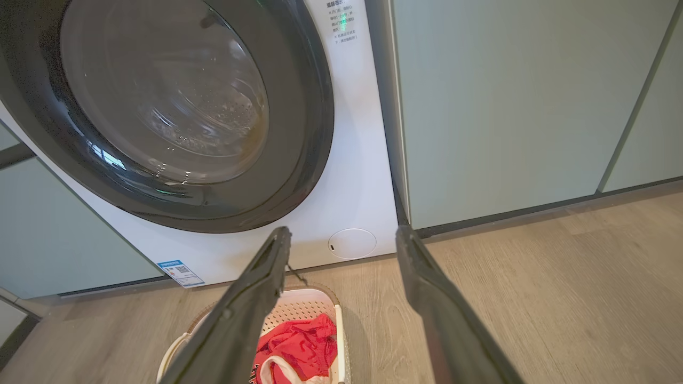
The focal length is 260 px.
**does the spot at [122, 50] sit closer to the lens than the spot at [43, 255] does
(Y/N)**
Y.

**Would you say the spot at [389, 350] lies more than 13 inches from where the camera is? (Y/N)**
Y.

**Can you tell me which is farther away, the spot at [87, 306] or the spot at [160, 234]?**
The spot at [87, 306].

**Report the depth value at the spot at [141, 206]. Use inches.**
Approx. 19.2 inches.

